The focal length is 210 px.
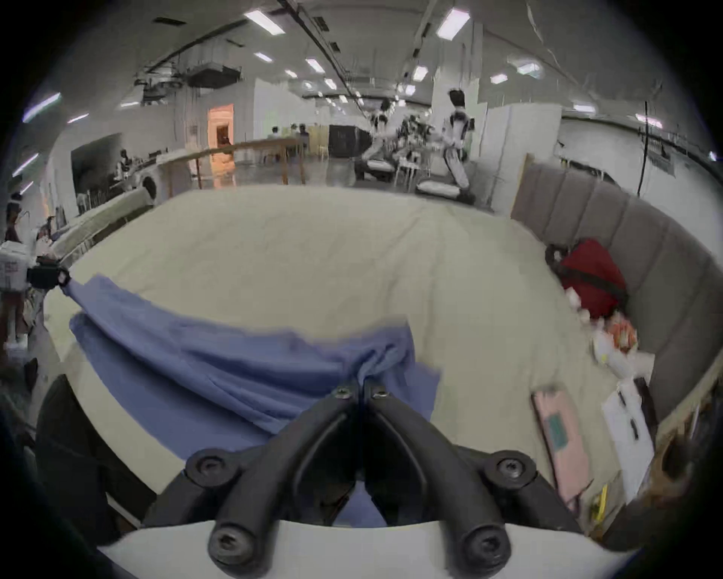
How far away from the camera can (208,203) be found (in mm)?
746

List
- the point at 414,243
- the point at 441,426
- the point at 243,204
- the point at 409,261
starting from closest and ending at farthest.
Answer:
1. the point at 441,426
2. the point at 409,261
3. the point at 414,243
4. the point at 243,204

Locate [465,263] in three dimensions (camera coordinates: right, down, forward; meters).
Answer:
(0.237, -0.060, 0.446)

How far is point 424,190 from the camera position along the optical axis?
7.068ft

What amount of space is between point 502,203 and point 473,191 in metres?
0.926

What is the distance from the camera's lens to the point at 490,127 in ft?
7.812

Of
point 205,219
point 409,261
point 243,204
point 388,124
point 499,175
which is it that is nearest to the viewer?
point 409,261

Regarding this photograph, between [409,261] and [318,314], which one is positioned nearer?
[318,314]

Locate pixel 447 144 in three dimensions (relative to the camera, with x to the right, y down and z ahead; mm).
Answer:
(887, -1502, 1760)

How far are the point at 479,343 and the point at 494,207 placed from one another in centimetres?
321.6

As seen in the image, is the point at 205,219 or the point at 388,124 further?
the point at 388,124

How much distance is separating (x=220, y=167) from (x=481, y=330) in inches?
319.72

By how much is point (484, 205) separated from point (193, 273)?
360.9 cm

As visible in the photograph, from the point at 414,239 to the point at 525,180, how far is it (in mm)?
798

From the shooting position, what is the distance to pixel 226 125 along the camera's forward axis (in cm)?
474.0

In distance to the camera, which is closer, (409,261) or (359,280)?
(359,280)

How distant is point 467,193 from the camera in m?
2.044

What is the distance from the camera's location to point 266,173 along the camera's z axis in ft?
14.466

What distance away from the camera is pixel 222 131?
15.971ft

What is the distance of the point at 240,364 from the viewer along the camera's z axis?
0.554 feet

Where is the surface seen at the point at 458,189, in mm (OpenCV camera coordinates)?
(1085, -1128, 2069)

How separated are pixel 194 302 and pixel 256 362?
21.3 cm

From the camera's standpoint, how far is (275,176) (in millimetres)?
4054
